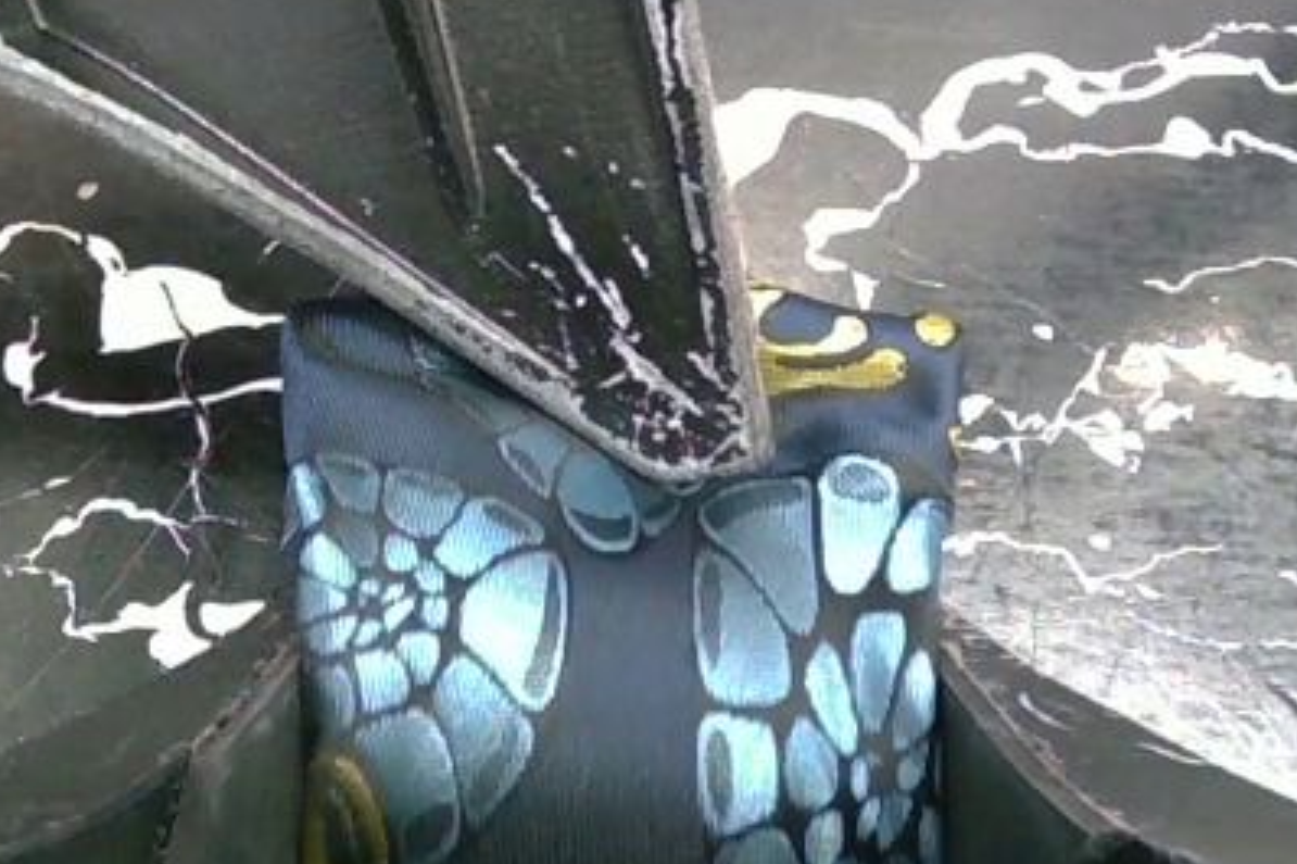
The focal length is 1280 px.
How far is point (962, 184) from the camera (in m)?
0.19
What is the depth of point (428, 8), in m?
0.10
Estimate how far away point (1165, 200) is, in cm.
19.2
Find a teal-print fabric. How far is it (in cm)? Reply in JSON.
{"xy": [630, 774], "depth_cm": 10.8}
